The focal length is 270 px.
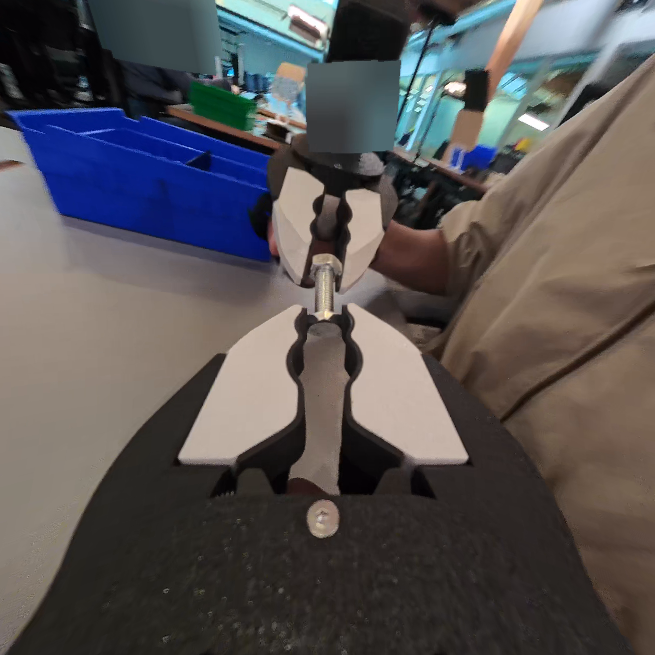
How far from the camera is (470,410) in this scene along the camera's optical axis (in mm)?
74

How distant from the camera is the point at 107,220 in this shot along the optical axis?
1.154 feet

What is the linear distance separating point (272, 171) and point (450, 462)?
18.8 centimetres

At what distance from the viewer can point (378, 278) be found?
0.477m

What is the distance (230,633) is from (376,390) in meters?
0.056

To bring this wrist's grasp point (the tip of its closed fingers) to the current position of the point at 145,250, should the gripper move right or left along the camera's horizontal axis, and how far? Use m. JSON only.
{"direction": "left", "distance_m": 0.224}

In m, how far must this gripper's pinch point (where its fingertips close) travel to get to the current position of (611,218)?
0.263

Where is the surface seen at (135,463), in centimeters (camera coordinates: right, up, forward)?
(-4.3, -3.0, 6.1)

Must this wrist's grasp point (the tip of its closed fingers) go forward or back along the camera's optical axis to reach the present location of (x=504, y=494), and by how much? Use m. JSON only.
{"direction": "back", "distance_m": 0.087}

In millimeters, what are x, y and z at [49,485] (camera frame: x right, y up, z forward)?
(-149, -85, 148)

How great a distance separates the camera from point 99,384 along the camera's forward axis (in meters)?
0.197

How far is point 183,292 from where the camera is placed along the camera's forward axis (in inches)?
11.86

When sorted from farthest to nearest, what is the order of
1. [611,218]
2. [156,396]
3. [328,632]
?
[611,218]
[156,396]
[328,632]

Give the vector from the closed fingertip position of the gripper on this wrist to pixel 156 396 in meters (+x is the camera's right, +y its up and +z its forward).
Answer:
(-0.125, -0.061, 0.059)

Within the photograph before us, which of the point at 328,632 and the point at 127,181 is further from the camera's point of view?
the point at 127,181

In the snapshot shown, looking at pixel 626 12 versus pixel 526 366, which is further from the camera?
pixel 626 12

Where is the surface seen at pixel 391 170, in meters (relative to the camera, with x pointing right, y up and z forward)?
(0.957, 2.339, 4.092)

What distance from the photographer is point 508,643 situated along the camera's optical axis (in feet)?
0.121

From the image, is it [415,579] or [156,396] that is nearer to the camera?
[415,579]

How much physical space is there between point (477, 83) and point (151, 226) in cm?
246.5

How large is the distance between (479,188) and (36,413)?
2.311m

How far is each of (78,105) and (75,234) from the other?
4.671m

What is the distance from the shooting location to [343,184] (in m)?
0.203

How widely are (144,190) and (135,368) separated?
9.20 inches

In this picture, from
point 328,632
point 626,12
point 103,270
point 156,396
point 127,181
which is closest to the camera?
point 328,632

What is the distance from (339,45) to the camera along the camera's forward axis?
16.5 centimetres

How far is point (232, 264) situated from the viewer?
0.375 m
